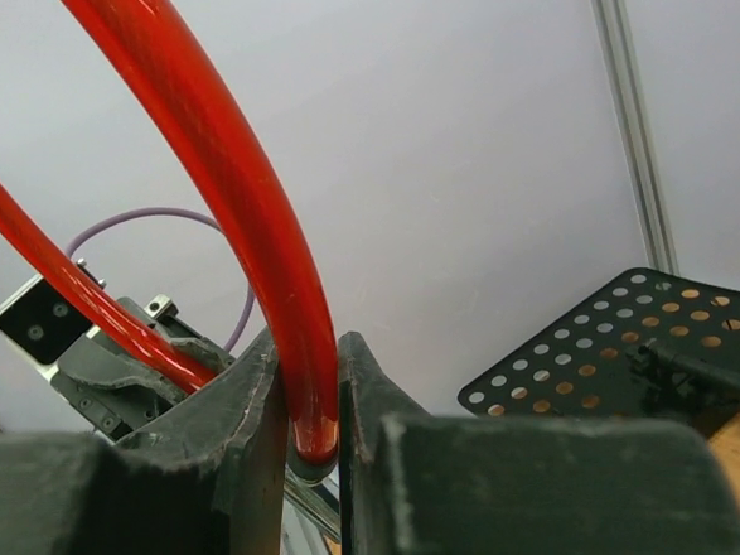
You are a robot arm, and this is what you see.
Operator: how far is point (449, 10) from point (497, 233) in real life
A rough figure will do.
Robot: Somewhere around 13in.
Operator: I need to know if point (233, 80) is closer than 50in to the camera. True or false?
Robot: true
Operator: Which sits in front relative to the camera, point (146, 170) or point (479, 283)?
Robot: Point (146, 170) is closer to the camera.
